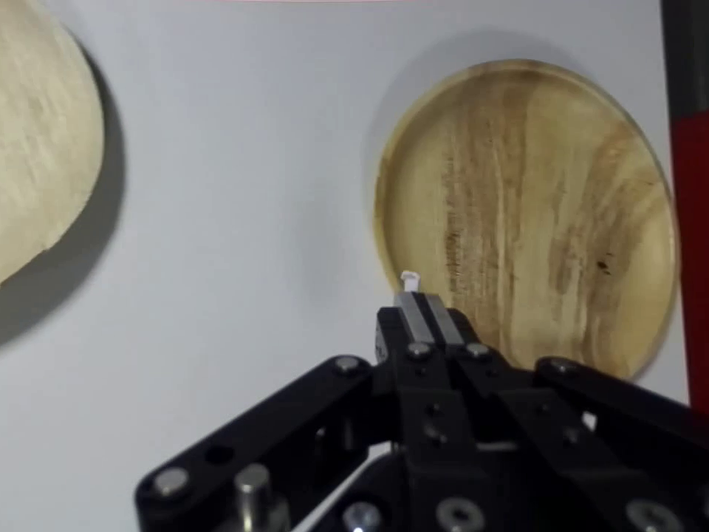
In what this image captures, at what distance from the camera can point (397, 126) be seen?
1.182ft

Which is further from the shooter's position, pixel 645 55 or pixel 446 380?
pixel 645 55

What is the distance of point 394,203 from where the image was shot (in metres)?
0.36

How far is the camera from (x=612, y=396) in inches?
4.46

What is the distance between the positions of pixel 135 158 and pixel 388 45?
211 mm

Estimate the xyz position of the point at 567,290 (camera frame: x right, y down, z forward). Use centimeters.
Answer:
(16.3, 1.9, 40.1)

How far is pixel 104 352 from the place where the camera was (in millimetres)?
297

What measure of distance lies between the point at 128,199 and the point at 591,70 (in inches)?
15.61

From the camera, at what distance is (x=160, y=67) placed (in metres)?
0.34

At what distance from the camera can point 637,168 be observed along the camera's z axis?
0.43 metres

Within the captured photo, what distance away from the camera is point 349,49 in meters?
0.39

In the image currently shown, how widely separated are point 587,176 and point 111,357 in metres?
0.38

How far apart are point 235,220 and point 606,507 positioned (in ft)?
0.96

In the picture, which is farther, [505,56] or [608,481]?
[505,56]

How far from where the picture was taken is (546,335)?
1.271ft

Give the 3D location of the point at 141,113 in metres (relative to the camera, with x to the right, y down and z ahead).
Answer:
(-0.142, -0.102, 0.329)

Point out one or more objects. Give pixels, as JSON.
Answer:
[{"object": "spoon", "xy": [411, 282]}]

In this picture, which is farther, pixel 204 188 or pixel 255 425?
pixel 204 188
